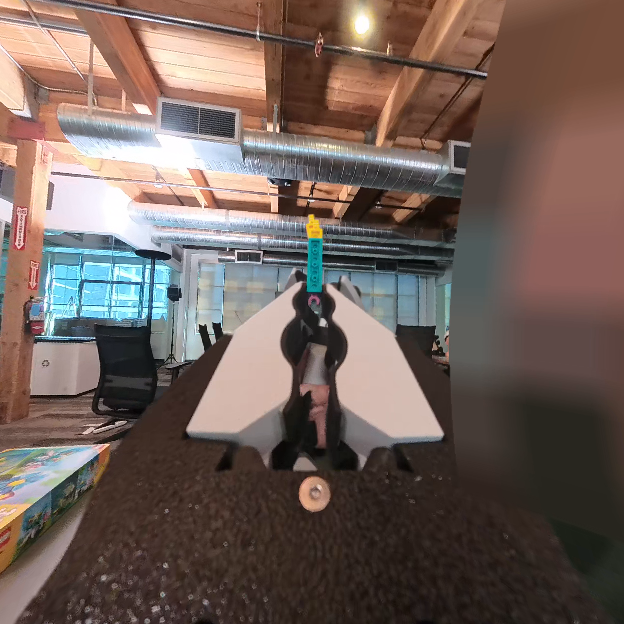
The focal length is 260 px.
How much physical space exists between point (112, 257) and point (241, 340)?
604.5 cm

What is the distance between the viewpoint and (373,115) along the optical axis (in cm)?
297.4

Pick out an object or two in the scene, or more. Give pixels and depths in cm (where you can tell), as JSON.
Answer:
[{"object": "colourful set box", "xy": [44, 489], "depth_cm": 41.0}, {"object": "pale worktop", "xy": [40, 580]}]

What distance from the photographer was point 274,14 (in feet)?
5.667

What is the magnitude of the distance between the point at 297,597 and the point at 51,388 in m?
4.970

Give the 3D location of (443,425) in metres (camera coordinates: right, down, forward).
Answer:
(0.033, 0.029, 0.066)

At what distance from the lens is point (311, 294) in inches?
5.26

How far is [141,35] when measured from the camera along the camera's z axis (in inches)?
87.30

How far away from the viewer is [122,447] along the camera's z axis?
0.061 meters

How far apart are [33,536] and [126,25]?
10.962ft

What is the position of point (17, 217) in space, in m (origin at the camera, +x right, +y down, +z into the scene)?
(-3.004, -0.967, 2.672)

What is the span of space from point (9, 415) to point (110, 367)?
1690mm

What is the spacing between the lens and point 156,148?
239.3 centimetres

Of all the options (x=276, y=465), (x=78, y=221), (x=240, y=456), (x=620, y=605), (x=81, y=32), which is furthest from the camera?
(x=78, y=221)

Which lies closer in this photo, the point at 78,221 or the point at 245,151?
the point at 245,151

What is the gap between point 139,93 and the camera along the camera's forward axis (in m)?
2.354

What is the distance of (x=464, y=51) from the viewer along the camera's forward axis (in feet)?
7.391

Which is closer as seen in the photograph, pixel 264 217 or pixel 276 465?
pixel 276 465
